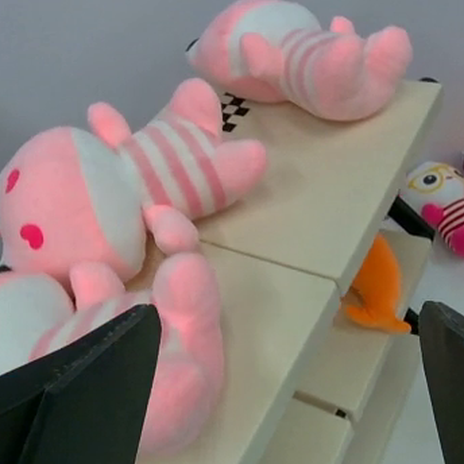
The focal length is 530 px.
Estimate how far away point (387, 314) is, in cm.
52.9
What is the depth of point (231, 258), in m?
0.367
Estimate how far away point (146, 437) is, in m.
0.225
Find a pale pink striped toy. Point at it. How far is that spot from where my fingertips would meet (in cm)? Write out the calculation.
Where the fingertips would meet: pixel (286, 317), depth ≈ 14.9 cm
Pale pink striped toy: pixel (77, 197), depth ≈ 31.5 cm
Forward = object depth − fingertip depth = 31.5 − 14.9 = 16.6 cm
Right of the fingertips ≈ -12.4 cm
Down from the fingertips ≈ -5.0 cm
Distance = √(forward² + right² + down²) = √(16.6² + (-12.4)² + (-5.0)²) = 21.3 cm
